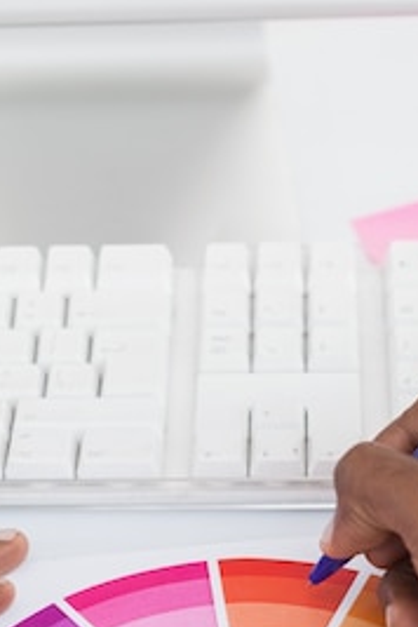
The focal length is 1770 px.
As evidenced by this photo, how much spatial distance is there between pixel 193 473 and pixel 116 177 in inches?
8.9

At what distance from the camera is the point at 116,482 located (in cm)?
67

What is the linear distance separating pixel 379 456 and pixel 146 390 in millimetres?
115

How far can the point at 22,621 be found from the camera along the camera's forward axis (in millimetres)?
615

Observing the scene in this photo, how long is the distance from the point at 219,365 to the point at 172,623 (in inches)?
5.2

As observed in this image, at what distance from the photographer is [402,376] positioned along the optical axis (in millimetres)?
693

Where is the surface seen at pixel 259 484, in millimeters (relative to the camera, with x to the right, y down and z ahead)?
(19, 65, 668)

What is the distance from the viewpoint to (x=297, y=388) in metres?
0.69

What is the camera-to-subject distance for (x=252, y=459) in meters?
0.67

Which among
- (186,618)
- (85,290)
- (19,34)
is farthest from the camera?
(19,34)

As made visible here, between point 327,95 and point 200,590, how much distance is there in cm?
36

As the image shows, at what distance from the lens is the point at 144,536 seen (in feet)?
2.15

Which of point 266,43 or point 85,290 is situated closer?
point 85,290

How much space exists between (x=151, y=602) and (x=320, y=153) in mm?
319

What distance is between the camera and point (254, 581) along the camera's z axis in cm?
63

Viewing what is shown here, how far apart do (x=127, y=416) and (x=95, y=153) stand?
0.22m

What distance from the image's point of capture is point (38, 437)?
2.22ft

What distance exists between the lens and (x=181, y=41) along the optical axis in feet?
2.91

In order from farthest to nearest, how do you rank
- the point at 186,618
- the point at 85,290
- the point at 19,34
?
the point at 19,34
the point at 85,290
the point at 186,618

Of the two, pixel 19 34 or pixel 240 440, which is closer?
pixel 240 440

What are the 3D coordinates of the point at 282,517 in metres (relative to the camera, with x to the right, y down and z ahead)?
(0.03, 0.08, 0.66)

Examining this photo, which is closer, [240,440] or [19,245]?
[240,440]

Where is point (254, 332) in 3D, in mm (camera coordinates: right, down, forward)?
(19, 8, 723)
